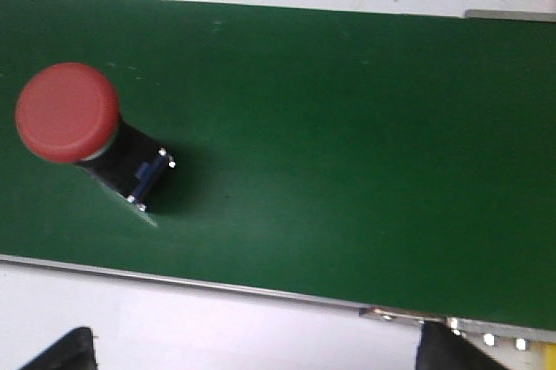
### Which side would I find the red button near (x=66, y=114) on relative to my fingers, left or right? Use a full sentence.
With the gripper as reference, the red button near (x=66, y=114) sits to the left.

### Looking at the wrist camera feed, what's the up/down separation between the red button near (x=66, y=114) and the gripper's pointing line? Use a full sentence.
The TCP, moving up or down in the tool frame to center on the red button near (x=66, y=114), needs to go 48 millimeters up.

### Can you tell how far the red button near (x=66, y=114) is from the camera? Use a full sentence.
From the lens, the red button near (x=66, y=114) is about 170 millimeters away.

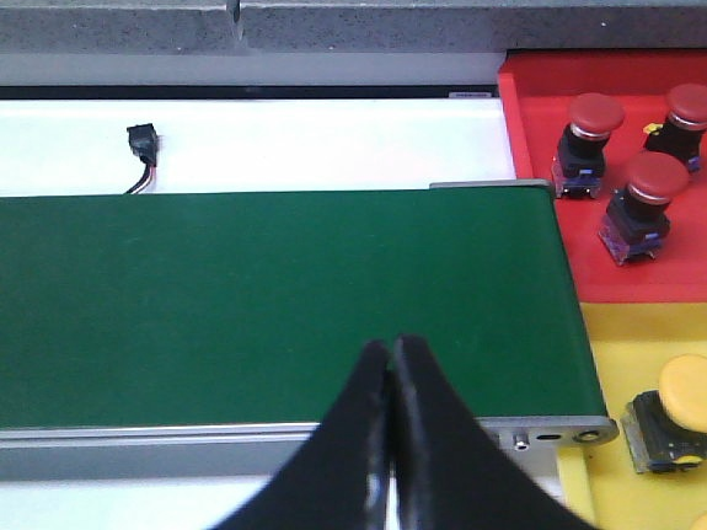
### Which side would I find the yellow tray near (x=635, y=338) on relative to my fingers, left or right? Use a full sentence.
With the gripper as reference, the yellow tray sits to the right.

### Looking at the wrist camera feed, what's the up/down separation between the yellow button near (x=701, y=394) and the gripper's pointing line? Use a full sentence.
The TCP, moving up or down in the tool frame to center on the yellow button near (x=701, y=394), needs to go 104 millimeters down.

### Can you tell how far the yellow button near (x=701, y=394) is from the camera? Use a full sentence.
From the lens, the yellow button near (x=701, y=394) is about 284 millimeters away.

